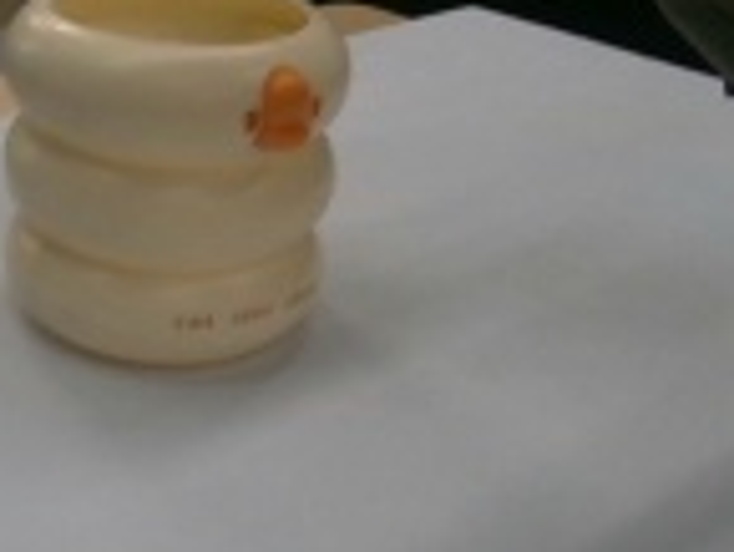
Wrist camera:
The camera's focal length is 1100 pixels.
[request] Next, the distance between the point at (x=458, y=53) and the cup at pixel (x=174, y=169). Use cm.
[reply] 38.6 centimetres
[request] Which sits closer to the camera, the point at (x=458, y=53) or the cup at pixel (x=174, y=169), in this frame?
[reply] the cup at pixel (x=174, y=169)
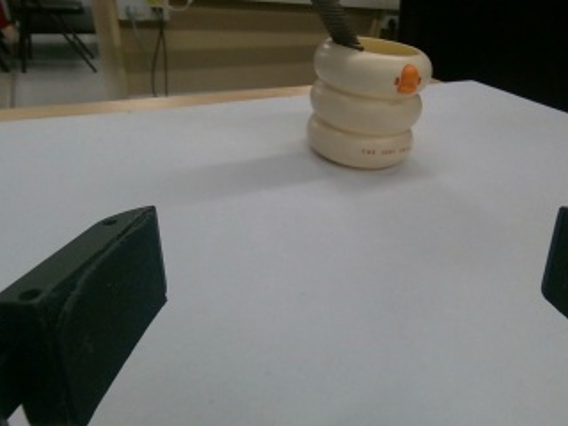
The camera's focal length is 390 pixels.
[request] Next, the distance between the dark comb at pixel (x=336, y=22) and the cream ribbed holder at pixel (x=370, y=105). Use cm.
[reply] 7.0 centimetres
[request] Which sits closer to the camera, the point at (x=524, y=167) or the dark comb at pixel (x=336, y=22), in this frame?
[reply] the dark comb at pixel (x=336, y=22)
